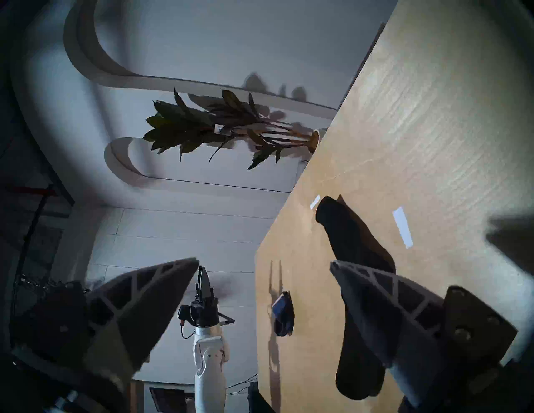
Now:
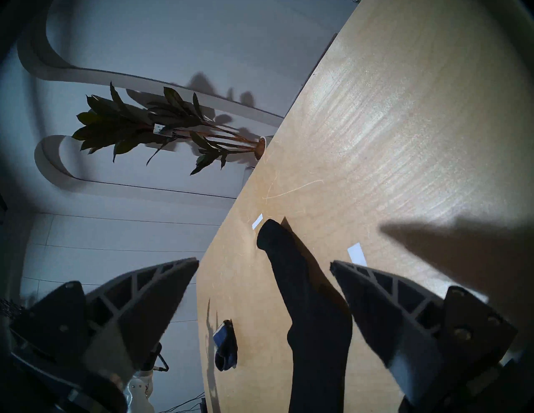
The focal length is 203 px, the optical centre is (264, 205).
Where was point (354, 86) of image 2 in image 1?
[396, 80]
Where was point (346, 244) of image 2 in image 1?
[392, 210]
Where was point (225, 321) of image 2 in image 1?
[284, 292]
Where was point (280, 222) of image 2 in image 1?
[336, 198]
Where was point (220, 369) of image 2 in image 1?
[278, 334]
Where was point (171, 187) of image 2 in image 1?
[229, 183]
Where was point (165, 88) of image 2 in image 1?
[223, 91]
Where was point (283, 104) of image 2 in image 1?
[334, 97]
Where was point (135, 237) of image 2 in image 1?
[198, 228]
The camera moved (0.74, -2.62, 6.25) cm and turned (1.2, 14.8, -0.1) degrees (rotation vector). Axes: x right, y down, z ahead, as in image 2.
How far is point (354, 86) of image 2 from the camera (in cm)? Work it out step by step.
Match in image 1: (396, 80)
Lens distortion: too large to triangulate
Depth ≈ 18.8 cm
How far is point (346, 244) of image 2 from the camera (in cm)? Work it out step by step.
Match in image 1: (392, 210)
Lens distortion: too large to triangulate
Depth ≈ 18.6 cm
